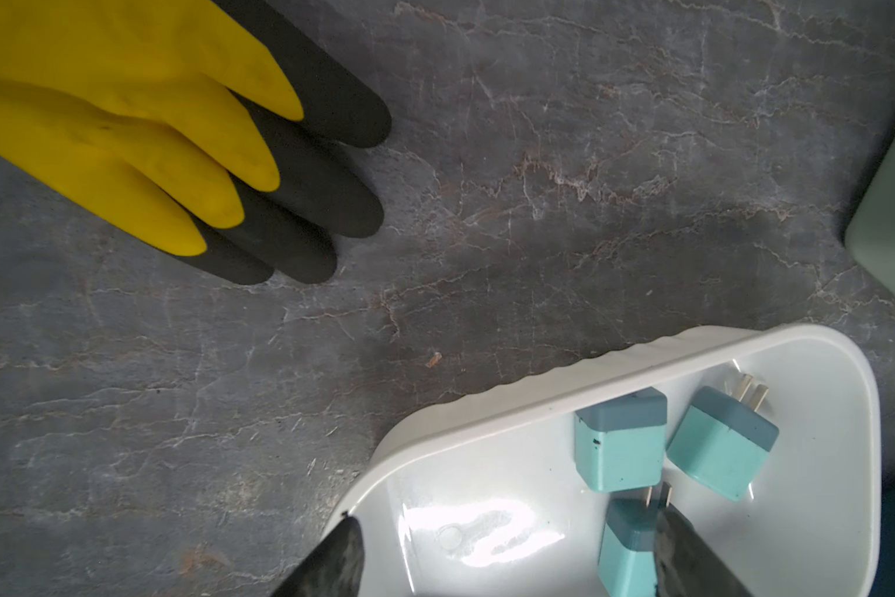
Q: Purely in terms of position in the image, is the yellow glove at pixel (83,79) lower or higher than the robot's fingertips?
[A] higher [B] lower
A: [A]
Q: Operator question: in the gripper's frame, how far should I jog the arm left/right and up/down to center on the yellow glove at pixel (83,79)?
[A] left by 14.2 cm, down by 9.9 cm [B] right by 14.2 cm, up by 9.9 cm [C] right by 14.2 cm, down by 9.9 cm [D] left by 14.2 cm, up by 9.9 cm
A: [D]
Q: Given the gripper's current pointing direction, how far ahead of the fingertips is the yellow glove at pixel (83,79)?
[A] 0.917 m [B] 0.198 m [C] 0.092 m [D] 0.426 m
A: [C]
